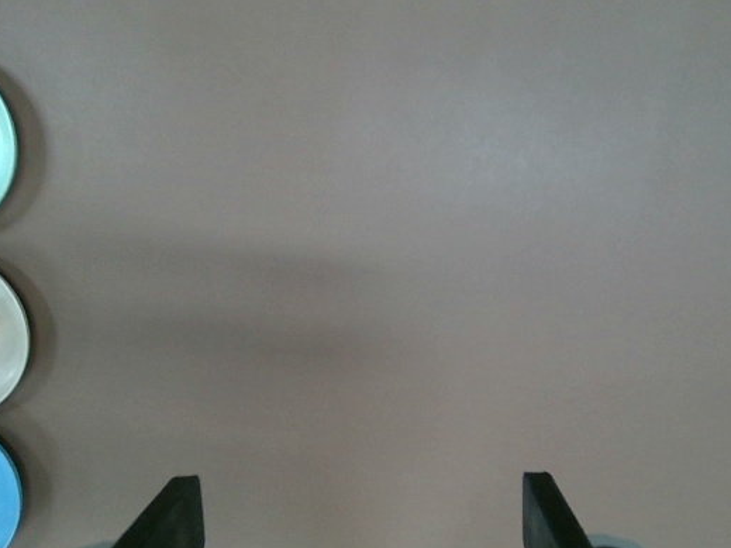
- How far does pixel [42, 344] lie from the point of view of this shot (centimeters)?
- About 63.9 centimeters from the camera.
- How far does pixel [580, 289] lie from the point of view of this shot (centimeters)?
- 58.7 centimeters.
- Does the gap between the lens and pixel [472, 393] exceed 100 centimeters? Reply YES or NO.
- NO.
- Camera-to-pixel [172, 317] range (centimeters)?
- 62.4 centimeters, roughly.
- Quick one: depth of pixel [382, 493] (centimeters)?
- 64.3 centimeters, roughly.
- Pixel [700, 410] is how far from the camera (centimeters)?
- About 60.0 centimeters from the camera.
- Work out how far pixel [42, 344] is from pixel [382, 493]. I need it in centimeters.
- Approximately 42.7 centimeters.
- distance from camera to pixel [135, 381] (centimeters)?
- Approximately 63.9 centimeters.
